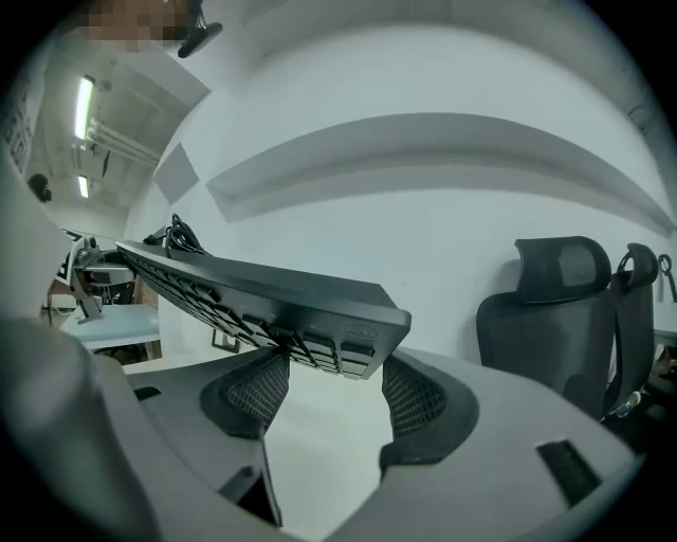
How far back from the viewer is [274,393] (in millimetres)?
77

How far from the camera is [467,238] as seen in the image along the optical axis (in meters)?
0.383

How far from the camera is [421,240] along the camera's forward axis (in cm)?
42.4

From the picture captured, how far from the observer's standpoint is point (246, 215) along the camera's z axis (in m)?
0.639

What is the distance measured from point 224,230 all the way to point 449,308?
0.941m

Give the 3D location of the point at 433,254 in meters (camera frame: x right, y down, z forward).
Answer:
(0.269, -0.039, 0.411)

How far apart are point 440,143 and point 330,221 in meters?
0.454

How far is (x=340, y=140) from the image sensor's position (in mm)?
419

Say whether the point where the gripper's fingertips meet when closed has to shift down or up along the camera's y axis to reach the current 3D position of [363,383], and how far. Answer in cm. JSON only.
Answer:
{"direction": "down", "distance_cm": 27.1}

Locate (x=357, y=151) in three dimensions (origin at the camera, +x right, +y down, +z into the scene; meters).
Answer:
(0.065, -0.393, 0.469)

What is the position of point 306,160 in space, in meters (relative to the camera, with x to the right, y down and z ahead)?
(-0.113, -0.388, 0.506)

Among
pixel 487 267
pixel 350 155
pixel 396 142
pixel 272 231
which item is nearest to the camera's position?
pixel 487 267

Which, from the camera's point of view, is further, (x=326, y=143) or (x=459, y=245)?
(x=326, y=143)

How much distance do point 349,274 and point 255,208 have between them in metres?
0.506

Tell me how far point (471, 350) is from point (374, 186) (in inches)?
22.73

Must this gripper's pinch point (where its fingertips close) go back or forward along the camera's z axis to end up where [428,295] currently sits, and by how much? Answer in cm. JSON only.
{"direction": "forward", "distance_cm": 29.7}

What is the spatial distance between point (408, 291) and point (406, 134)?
47.0cm

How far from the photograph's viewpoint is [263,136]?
0.416 meters

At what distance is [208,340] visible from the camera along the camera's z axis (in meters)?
0.549

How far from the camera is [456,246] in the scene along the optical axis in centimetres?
39.2

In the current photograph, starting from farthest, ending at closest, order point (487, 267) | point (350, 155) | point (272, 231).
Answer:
1. point (272, 231)
2. point (350, 155)
3. point (487, 267)

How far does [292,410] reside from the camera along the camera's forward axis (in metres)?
0.290

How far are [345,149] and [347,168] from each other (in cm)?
6.8

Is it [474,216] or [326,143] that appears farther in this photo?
[326,143]

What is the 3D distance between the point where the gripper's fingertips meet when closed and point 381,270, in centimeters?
37.2

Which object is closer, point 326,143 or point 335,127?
point 335,127

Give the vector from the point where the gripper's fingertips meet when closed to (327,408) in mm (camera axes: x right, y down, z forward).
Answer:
(-17, 267, 191)
